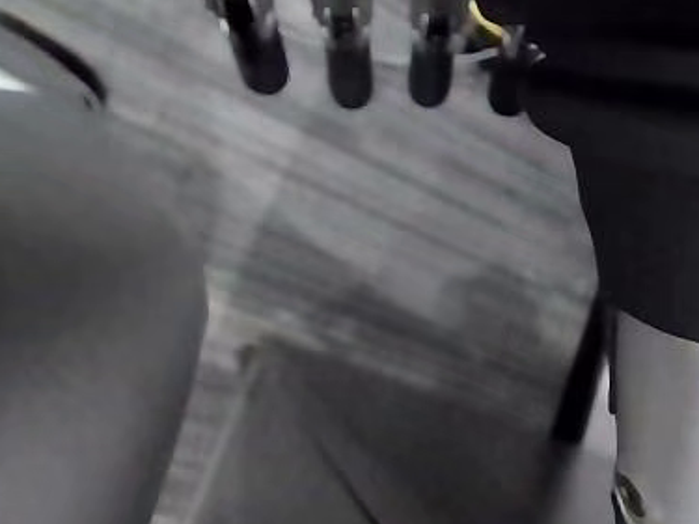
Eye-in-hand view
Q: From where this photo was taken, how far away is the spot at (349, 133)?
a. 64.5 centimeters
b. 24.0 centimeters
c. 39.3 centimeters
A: a
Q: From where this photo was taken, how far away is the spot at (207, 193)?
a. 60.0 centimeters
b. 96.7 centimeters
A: a
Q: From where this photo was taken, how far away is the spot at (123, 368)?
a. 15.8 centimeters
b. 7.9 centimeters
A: a
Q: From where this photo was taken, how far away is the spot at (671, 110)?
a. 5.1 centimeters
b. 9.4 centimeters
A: a
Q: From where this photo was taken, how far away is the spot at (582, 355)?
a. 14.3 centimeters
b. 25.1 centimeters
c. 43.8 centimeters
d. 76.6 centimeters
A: d
